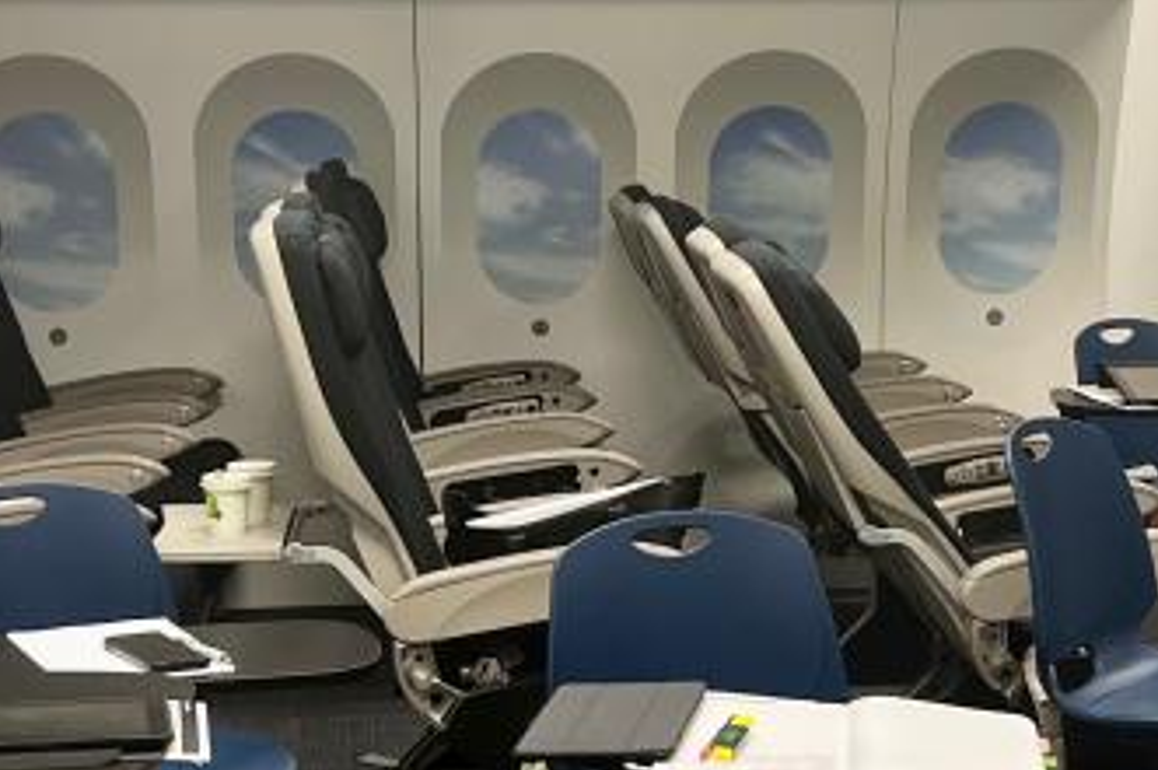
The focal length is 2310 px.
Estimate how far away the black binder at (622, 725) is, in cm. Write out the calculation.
Edge pixels: (516, 752), (707, 691)
True size: about 23.7 cm
Size in the image = sqrt((707 - 516)^2 + (752 - 691)^2) = 201 px
Distance from the camera = focal length * true size / size in the image = 2310 * 23.7 / 201 = 272.4 cm
